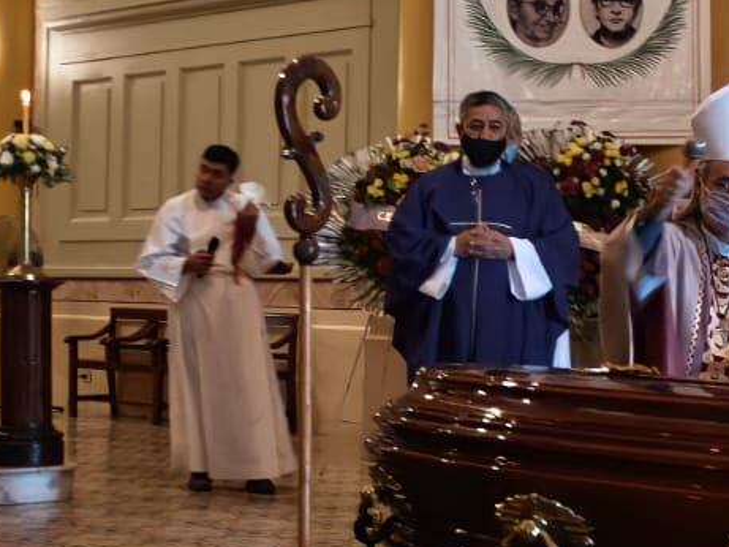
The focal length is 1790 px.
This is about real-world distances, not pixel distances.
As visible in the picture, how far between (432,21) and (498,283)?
11.1ft

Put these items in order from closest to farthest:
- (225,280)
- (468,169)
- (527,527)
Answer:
(527,527) < (468,169) < (225,280)

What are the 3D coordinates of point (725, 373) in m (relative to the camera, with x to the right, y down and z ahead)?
(0.81, 0.23, 3.97)

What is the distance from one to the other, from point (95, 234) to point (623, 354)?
30.9ft

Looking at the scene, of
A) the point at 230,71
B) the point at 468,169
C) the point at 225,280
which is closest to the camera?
the point at 468,169

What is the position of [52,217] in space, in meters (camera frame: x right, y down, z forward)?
(-2.33, -0.42, 13.69)

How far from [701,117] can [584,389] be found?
1.30m

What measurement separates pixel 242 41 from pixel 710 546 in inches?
385

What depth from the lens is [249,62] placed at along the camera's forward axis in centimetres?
1218

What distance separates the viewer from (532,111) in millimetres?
9161

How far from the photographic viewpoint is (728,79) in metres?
9.34

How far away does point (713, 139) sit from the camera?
4117 mm

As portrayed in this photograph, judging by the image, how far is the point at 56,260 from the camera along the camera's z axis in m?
13.6

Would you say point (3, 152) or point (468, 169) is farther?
point (3, 152)

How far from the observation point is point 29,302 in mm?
8487

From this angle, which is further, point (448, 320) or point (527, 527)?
point (448, 320)

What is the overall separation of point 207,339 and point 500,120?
113 inches

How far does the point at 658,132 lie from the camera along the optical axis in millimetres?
9020

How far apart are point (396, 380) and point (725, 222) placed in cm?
602

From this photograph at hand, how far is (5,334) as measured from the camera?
8.55 meters

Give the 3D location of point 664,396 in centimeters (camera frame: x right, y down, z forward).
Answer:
(48, 20, 285)

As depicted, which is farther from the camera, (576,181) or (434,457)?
(576,181)

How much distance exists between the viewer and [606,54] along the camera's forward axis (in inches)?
357
